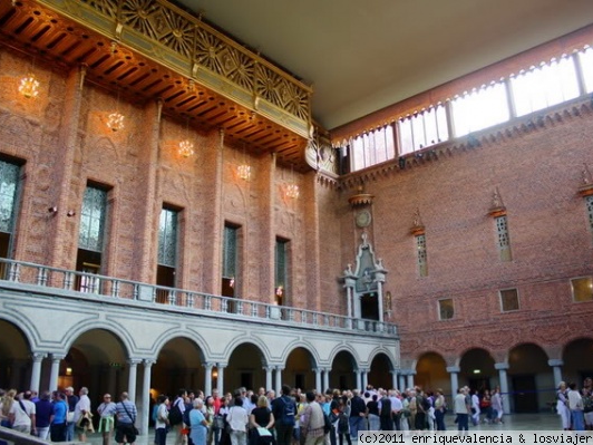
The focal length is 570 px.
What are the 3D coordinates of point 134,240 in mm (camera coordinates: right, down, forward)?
(-6003, 660, 21036)

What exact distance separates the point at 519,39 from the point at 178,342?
63.7ft

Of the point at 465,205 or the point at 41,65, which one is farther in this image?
the point at 465,205

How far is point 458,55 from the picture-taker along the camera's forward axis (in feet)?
86.6

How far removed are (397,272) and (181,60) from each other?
14.8 meters

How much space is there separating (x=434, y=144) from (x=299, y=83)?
7.43 meters

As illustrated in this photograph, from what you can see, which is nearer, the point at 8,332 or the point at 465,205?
the point at 8,332

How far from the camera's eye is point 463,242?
1050 inches

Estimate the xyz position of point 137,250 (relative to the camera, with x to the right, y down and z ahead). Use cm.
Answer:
(-580, 102, 2077)

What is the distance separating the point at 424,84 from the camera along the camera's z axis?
93.2 ft

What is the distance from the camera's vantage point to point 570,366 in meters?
24.7

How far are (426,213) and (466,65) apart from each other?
7337 mm

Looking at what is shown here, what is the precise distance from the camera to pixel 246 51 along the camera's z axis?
24.3 m

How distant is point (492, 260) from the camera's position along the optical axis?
1009 inches

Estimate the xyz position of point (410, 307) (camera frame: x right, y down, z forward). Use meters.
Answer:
(5.62, 4.17, 27.87)

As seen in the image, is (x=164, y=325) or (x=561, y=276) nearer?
(x=164, y=325)

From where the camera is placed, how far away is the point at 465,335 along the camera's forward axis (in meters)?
25.9

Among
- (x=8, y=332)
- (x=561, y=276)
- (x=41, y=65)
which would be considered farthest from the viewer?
(x=561, y=276)

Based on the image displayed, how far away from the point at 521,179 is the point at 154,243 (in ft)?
53.1

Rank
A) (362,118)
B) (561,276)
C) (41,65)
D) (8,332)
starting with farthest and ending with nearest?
(362,118) → (561,276) → (41,65) → (8,332)

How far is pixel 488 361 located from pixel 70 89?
21812mm

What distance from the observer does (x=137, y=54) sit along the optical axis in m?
19.8

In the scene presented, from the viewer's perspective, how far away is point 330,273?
29849 mm
